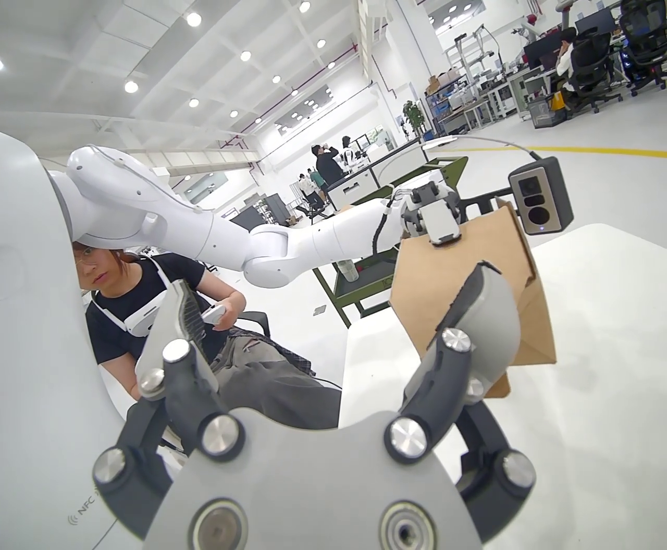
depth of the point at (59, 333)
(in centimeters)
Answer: The point at (59, 333) sits about 23.0 cm away.
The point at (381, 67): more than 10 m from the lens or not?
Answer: nope
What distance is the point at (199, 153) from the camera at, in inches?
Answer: That's 226.7 in.
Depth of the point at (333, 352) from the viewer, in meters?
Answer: Maybe 1.565 m.
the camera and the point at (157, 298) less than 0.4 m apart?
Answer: nope
